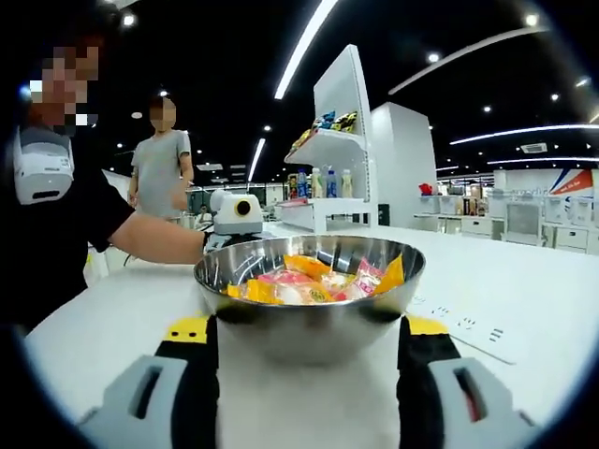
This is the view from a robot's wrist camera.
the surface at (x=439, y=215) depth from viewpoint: 6.6 feet
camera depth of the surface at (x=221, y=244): 0.8 feet
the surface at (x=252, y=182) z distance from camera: 19.1 feet
